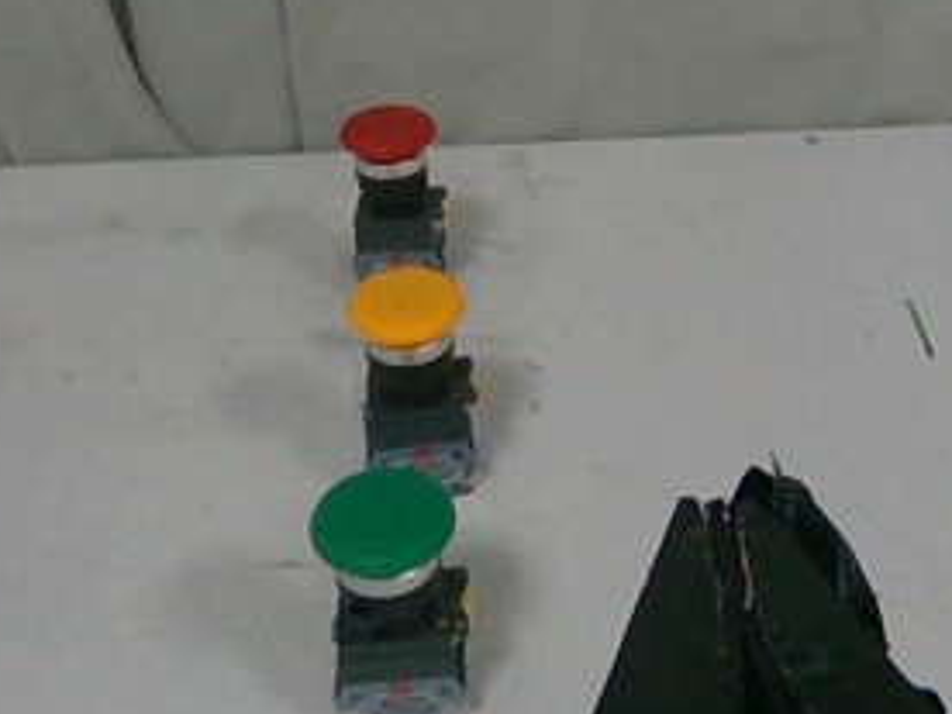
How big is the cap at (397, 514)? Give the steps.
Actual size: about 3.6 cm
Opposite edges: (337, 575), (432, 480)
Size in pixels = sqrt((432 - 337)^2 + (575 - 480)^2) = 134 px
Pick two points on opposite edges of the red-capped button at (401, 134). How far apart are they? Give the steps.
Actual size: about 3.8 cm
Opposite edges: (339, 134), (436, 134)
Size in pixels = 436 - 339 = 97 px
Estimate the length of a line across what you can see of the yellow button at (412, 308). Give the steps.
Actual size: about 3.6 cm
Opposite edges: (350, 308), (463, 308)
Size in pixels = 463 - 350 = 113 px
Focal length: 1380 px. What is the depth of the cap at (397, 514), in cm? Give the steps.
Depth = focal length * actual size / size in pixels = 1380 * 3.6 / 134 = 37.1 cm
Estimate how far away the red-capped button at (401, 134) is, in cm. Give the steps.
Depth = focal length * actual size / size in pixels = 1380 * 3.8 / 97 = 54.1 cm
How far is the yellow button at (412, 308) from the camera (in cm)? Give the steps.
Depth = focal length * actual size / size in pixels = 1380 * 3.6 / 113 = 44.0 cm
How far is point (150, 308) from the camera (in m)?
0.57
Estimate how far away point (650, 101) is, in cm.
65.9
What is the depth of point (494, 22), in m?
0.62
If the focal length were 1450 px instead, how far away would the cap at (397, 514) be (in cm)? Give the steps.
Depth = focal length * actual size / size in pixels = 1450 * 3.6 / 134 = 39.0 cm
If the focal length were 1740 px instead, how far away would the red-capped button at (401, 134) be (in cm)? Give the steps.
Depth = focal length * actual size / size in pixels = 1740 * 3.8 / 97 = 68.2 cm
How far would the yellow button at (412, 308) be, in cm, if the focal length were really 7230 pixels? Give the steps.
Depth = focal length * actual size / size in pixels = 7230 * 3.6 / 113 = 230.3 cm
